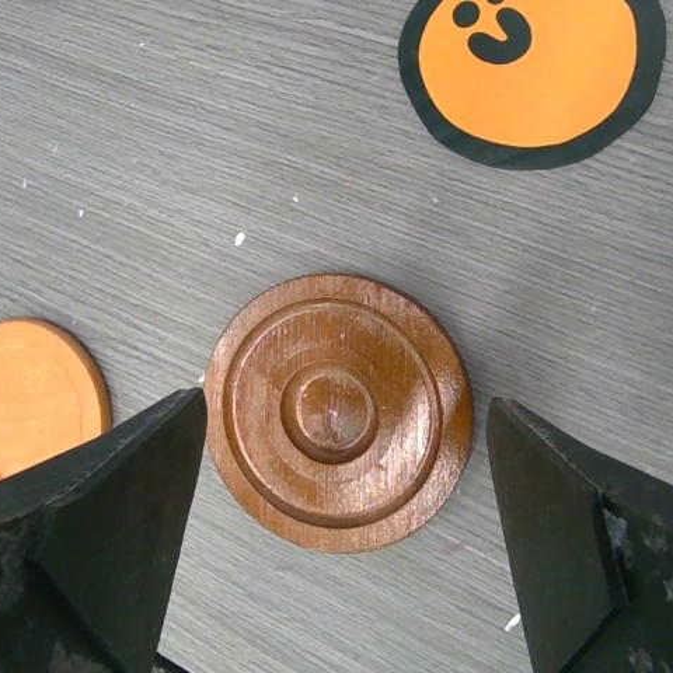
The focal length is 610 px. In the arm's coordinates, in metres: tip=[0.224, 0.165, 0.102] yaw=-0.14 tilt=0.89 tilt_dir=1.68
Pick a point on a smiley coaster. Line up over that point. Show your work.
Smiley coaster: pixel (529, 73)
Going straight down, the gripper lands at: (407, 380)
Error right in the picture ~ 0.043 m
Error up in the picture ~ 0.110 m
Picture right, in the arm's axes = (cos(yaw), sin(yaw)) = (cos(-0.14), sin(-0.14)) = (0.990, -0.140)
Picture up, in the arm's axes = (-sin(yaw), cos(yaw)) = (0.140, 0.990)
Move = error right * picture right + error up * picture up = 0.043 * (0.990, -0.140) + 0.110 * (0.140, 0.990) = (0.058, 0.103) m
Target = tip + move = (0.224, 0.165) + (0.058, 0.103) = (0.282, 0.268) m
Distance to move = sqrt(0.058**2 + 0.103**2) = 0.118 m
Lined up already (within 0.02 m)? 0.118 >= 0.02, so no
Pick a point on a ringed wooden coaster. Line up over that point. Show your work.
Ringed wooden coaster: pixel (338, 396)
Going straight down, the gripper lands at: (407, 380)
Error right in the picture ~ -0.027 m
Error up in the picture ~ -0.007 m
Picture right, in the arm's axes = (cos(yaw), sin(yaw)) = (cos(-0.14), sin(-0.14)) = (0.990, -0.140)
Picture up, in the arm's axes = (-sin(yaw), cos(yaw)) = (0.140, 0.990)
Move = error right * picture right + error up * picture up = -0.027 * (0.990, -0.140) + (-0.007) * (0.140, 0.990) = (-0.028, -0.003) m
Target = tip + move = (0.224, 0.165) + (-0.028, -0.003) = (0.196, 0.162) m
Distance to move = sqrt((-0.028)**2 + (-0.003)**2) = 0.028 m
Lined up already (within 0.02 m)? 0.028 >= 0.02, so no
